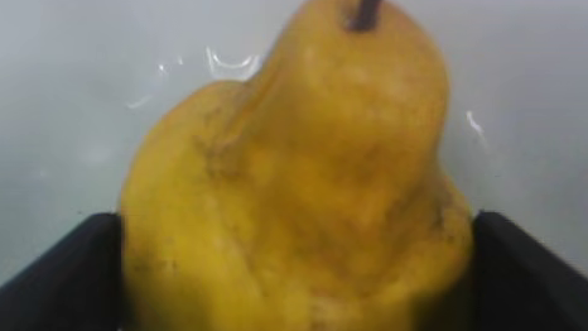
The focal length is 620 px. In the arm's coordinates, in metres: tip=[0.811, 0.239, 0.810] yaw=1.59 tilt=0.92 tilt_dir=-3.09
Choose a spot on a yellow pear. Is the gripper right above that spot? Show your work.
Yellow pear: at (295, 230)
Spot straight below the gripper: (295, 257)
Offset right in the picture: about 0.001 m
Offset up in the picture: about -0.007 m (measured in the arm's xy plane; from this camera angle, the point appears above the landing spot)
Picture right, in the arm's axes = (cos(yaw), sin(yaw)) = (cos(1.59), sin(1.59)) = (-0.019, 1.000)
Picture up, in the arm's axes = (-sin(yaw), cos(yaw)) = (-1.000, -0.019)
Move = offset right * picture right + offset up * picture up = 0.001 * (-0.019, 1.000) + (-0.007) * (-1.000, -0.019) = (0.007, 0.001) m
Goal = tip + move = (0.811, 0.239) + (0.007, 0.001) = (0.818, 0.240) m
Length of the move = sqrt(0.007^2 + 0.001^2) = 0.007 m
Lined up (within 0.02 m)? 0.007 < 0.02, so yes
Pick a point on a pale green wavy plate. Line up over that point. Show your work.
Pale green wavy plate: at (32, 39)
Spot straight below the gripper: (295, 257)
Offset right in the picture: about -0.068 m
Offset up in the picture: about 0.059 m
Picture right, in the arm's axes = (cos(yaw), sin(yaw)) = (cos(1.59), sin(1.59)) = (-0.019, 1.000)
Picture up, in the arm's axes = (-sin(yaw), cos(yaw)) = (-1.000, -0.019)
Move = offset right * picture right + offset up * picture up = -0.068 * (-0.019, 1.000) + 0.059 * (-1.000, -0.019) = (-0.058, -0.069) m
Goal = tip + move = (0.811, 0.239) + (-0.058, -0.069) = (0.753, 0.170) m
Length of the move = sqrt((-0.058)^2 + (-0.069)^2) = 0.090 m
Lined up to begin with (within 0.02 m)? 0.090 >= 0.02, so no
